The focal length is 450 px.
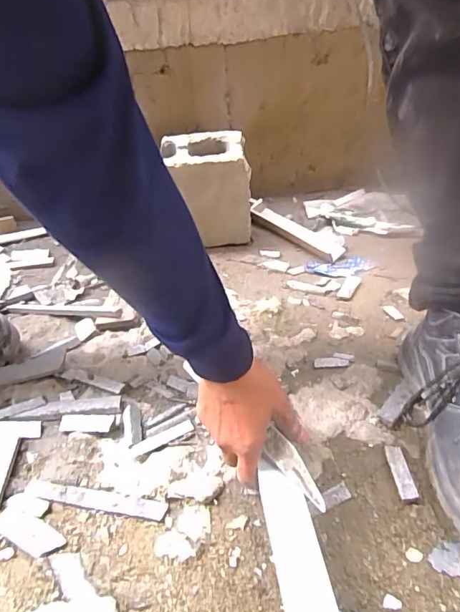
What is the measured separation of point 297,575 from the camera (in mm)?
357

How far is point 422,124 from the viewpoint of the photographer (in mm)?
376

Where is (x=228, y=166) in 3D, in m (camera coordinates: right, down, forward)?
(-0.002, -0.262, 0.855)

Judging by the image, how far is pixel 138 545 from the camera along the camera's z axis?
43.3cm

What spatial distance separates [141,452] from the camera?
0.506m

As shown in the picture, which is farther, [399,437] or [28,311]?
[28,311]

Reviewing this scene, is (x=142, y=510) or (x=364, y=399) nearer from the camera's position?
(x=142, y=510)

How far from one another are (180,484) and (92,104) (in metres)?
0.383

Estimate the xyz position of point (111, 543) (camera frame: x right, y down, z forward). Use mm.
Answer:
(-116, 234, 436)

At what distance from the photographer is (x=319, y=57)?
95.1 centimetres

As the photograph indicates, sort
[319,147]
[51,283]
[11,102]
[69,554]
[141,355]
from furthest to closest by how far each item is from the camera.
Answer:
[319,147] → [51,283] → [141,355] → [69,554] → [11,102]

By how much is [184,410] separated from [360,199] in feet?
2.408

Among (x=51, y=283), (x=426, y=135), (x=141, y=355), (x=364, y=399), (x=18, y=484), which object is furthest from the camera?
(x=51, y=283)

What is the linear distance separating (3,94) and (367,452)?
472mm

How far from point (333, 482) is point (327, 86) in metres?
0.839

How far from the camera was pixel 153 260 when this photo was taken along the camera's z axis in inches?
11.93

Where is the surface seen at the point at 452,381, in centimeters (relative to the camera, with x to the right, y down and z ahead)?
(22.6, 7.7, 45.2)

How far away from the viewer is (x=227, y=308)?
379 millimetres

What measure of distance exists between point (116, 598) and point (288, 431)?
8.50 inches

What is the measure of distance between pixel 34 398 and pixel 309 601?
40.3cm

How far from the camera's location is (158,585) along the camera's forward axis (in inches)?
15.82

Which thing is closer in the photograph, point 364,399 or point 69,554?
point 69,554

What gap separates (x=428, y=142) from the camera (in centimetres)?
37.8
